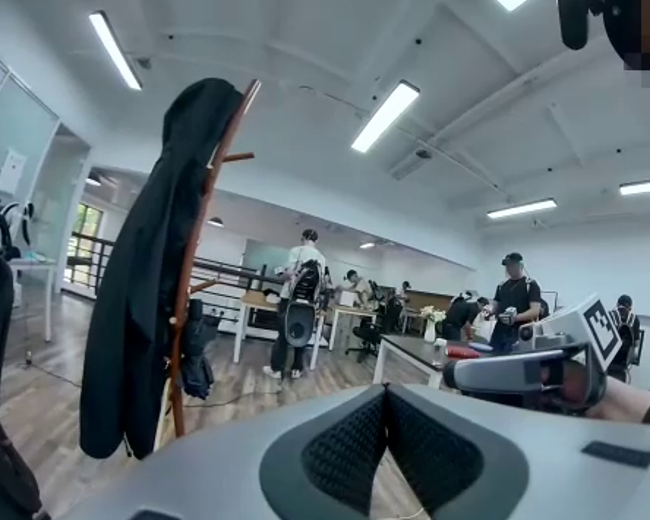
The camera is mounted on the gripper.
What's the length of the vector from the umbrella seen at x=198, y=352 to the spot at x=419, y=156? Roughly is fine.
I get 9 feet.

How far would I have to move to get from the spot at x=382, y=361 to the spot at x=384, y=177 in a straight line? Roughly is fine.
Best guess: 11 feet.

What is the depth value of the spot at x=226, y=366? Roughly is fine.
It's 8 feet away.

